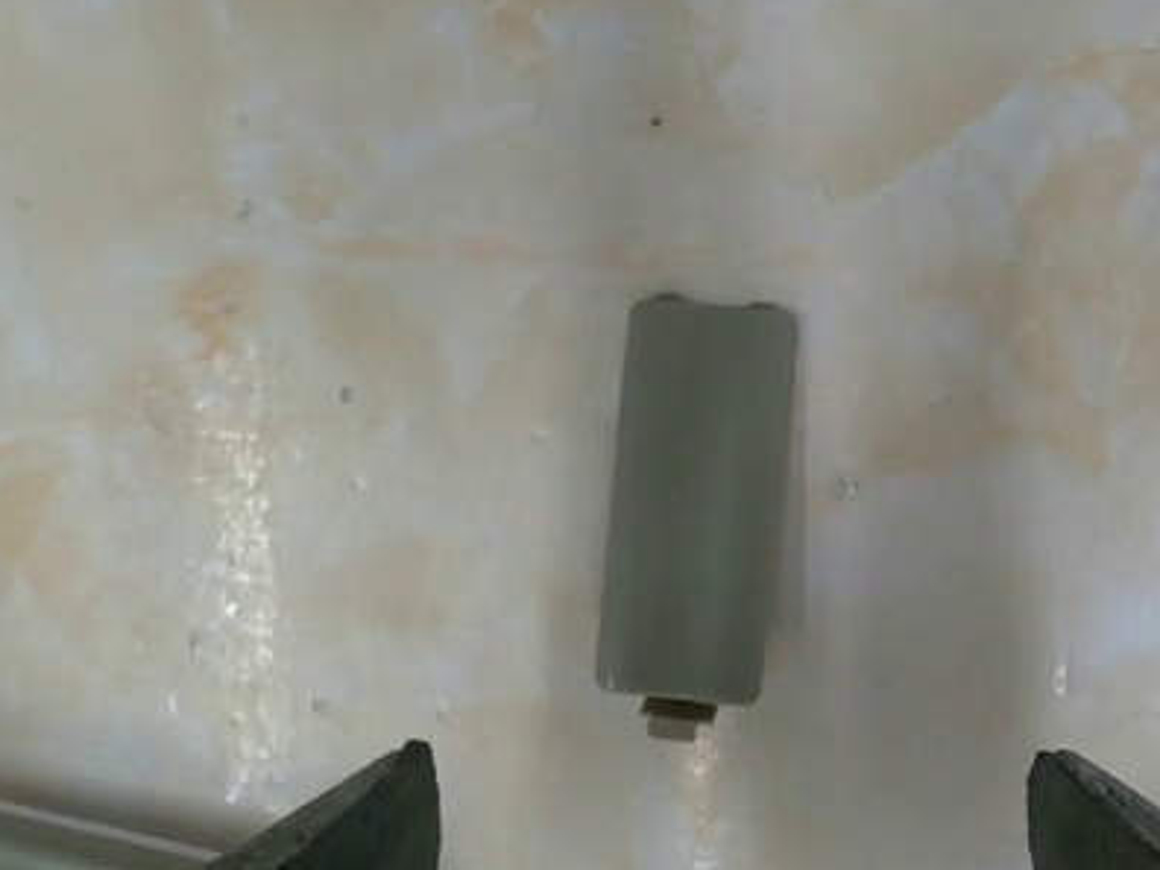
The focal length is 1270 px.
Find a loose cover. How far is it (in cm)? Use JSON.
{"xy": [695, 499], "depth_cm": 17.8}
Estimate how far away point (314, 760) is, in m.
0.198
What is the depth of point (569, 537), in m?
0.187
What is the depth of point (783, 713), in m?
0.188
